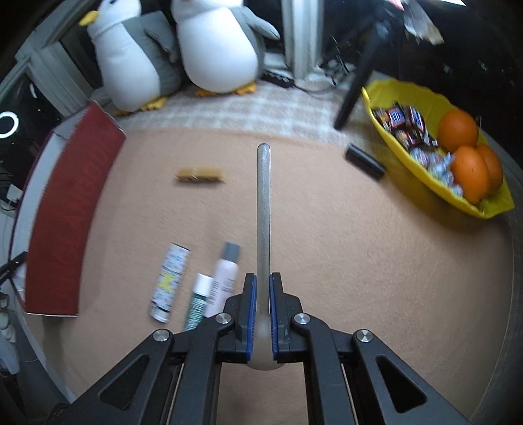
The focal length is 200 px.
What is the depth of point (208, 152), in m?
0.232
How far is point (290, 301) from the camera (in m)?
0.092
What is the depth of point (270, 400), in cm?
14.3
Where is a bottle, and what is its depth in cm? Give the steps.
Position in the image: (226, 270)
Edges: (213, 278), (234, 283)
Span in pixels = sqrt((234 - 213)^2 + (283 - 278)^2) = 22 px
Real span: about 1.9 cm
Distance = focal length * real span / span in pixels = 200 * 1.9 / 22 = 17.3 cm
